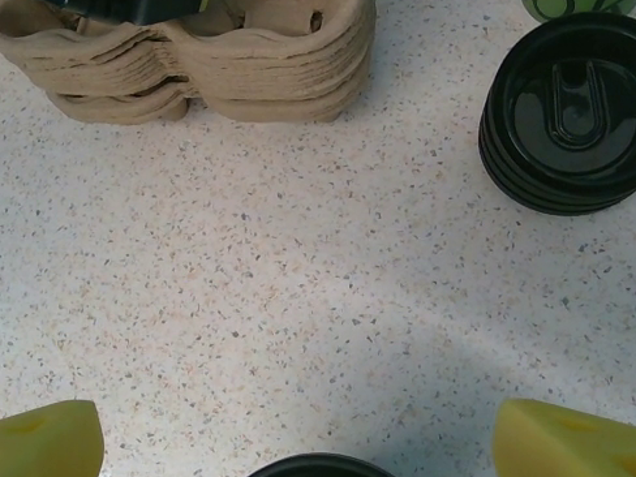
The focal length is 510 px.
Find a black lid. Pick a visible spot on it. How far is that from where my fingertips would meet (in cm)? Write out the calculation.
Where the fingertips would meet: pixel (296, 425), depth ≈ 9.3 cm
Black lid: pixel (592, 103), depth ≈ 25.3 cm
Forward = object depth - fingertip depth = 25.3 - 9.3 = 16.0 cm
Right of the fingertips ≈ 15.1 cm
Down from the fingertips ≈ -10.1 cm
Distance = sqrt(forward^2 + right^2 + down^2) = sqrt(16.0^2 + 15.1^2 + (-10.1)^2) = 24.2 cm
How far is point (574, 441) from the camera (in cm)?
7.1
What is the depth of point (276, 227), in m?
0.318
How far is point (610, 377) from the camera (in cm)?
25.1
